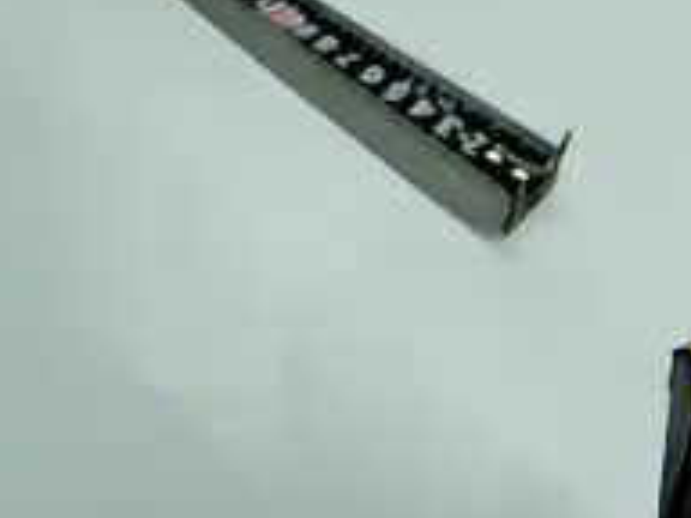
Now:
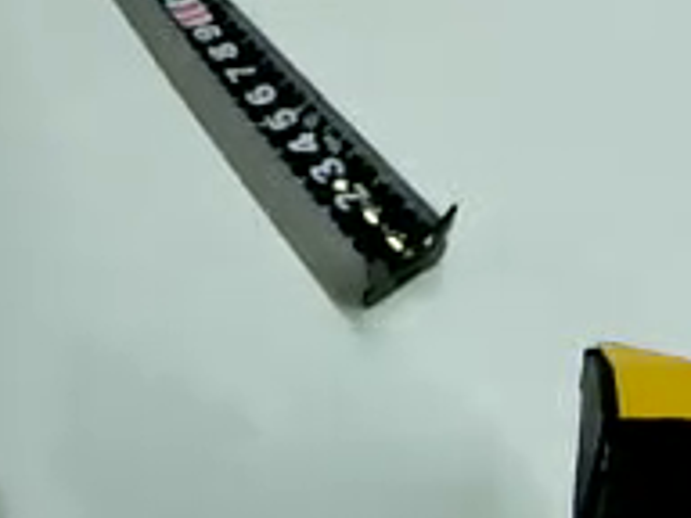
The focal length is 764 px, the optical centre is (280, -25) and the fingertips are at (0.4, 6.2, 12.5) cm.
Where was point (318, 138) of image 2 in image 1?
[432, 102]
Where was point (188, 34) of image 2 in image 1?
[291, 34]
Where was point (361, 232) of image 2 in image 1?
[492, 170]
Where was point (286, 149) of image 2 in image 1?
[409, 116]
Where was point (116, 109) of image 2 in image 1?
[239, 110]
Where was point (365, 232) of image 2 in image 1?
[495, 169]
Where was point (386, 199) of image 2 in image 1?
[506, 140]
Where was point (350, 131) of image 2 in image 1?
[459, 91]
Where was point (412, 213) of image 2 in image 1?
[530, 149]
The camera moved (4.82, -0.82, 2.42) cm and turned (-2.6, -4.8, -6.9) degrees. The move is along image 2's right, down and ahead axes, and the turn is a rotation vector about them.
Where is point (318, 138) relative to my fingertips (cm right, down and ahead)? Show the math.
In image 1: (432, 102)
Lens distortion: small
With the camera's turn undone = (432, 102) rotated by (2.6, 4.8, 6.9) degrees = (484, 90)
Shift in x = 484 - 318 = 166 px
Pixels from centre = 484 - 280 = 204 px
Depth = (focal length · move right - pixels from centre · move ahead) / shift = (764 · 4.82 - 204 · 2.42) / 166 = (3682.48 - 493.68) / 166 = 3188.8 / 166 = 19.2 cm
Right of the camera = (x - centre x) · depth / focal length = (318 - 280) · 19.2 / 764 = 1.0 cm
Down from the camera = (y - centre y) · depth / focal length = (138 - (-25)) · 19.2 / 764 = 4.1 cm
From the fingertips = (right, down, depth) - fingertips = (1.0, 4.1, 19.2) - (0.4, 6.2, 12.5) = (0.6, -2.1, 6.7) cm
Between the fingers? no
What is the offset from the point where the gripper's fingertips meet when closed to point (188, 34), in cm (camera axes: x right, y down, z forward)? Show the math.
In image 1: (291, 34)
Lens distortion: small
With the camera's turn undone = (291, 34) rotated by (2.6, 4.8, 6.9) degrees = (350, 4)
Shift in x = 350 - 188 = 162 px
Pixels from centre = 350 - 280 = 70 px
Depth = (focal length · move right - pixels from centre · move ahead) / shift = (764 · 4.82 - 70 · 2.42) / 162 = (3682.48 - 169.4) / 162 = 3513.08 / 162 = 21.7 cm
Right of the camera = (x - centre x) · depth / focal length = (188 - 280) · 21.7 / 764 = -2.6 cm
Down from the camera = (y - centre y) · depth / focal length = (34 - (-25)) · 21.7 / 764 = 1.7 cm
From the fingertips = (right, down, depth) - fingertips = (-2.6, 1.7, 21.7) - (0.4, 6.2, 12.5) = (-3.0, -4.5, 9.2) cm
Between the fingers? no
